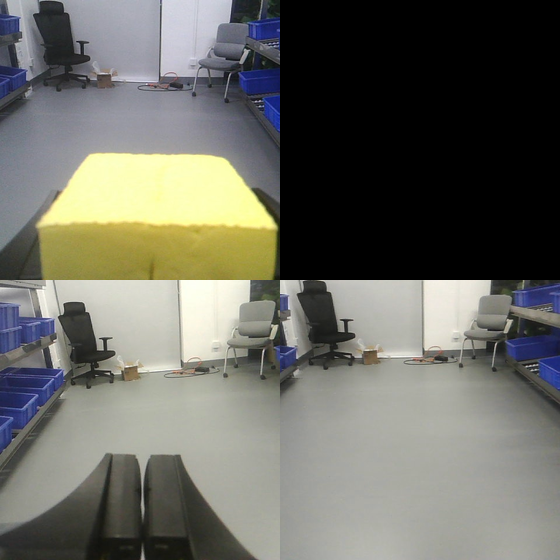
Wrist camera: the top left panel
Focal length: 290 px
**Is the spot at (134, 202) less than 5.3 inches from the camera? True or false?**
true

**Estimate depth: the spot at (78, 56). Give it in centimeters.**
approximately 394.1 centimeters

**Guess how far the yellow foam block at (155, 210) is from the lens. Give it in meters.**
approximately 0.074 meters

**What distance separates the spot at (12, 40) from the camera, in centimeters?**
approximately 305.6 centimeters

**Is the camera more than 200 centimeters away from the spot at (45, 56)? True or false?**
true

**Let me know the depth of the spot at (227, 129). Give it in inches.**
approximately 105.0 inches

